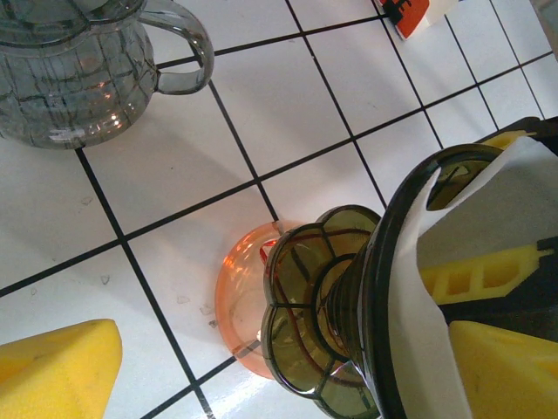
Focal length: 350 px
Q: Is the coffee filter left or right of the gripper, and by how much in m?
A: 0.030 meters to the right
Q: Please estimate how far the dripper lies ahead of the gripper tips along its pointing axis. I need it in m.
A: 0.052 meters
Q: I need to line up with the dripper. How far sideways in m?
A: 0.017 meters to the right
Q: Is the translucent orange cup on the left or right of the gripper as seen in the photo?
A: left
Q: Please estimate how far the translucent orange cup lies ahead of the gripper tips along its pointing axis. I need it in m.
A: 0.112 meters
